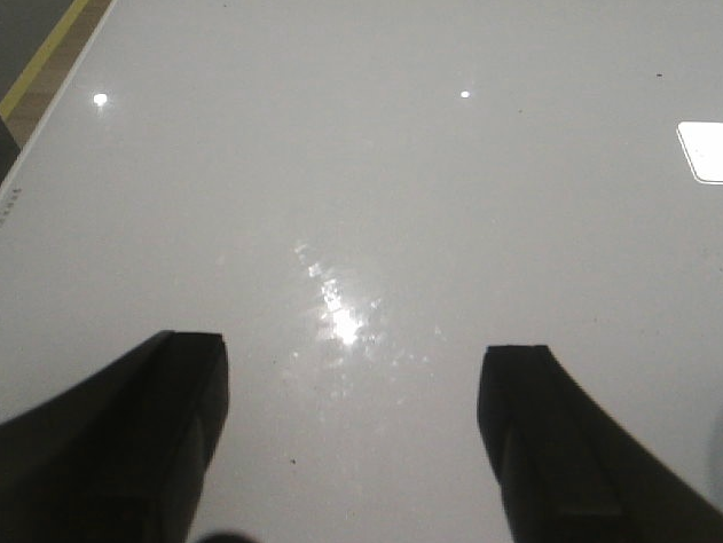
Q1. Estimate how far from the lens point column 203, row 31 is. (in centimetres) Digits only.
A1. 64.5

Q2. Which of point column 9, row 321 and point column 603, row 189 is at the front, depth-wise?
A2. point column 9, row 321

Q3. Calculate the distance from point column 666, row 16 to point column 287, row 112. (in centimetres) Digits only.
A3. 45.9

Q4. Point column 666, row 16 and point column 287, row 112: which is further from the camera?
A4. point column 666, row 16

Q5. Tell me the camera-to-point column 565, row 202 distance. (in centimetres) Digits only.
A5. 48.2

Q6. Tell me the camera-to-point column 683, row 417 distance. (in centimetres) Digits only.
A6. 37.2

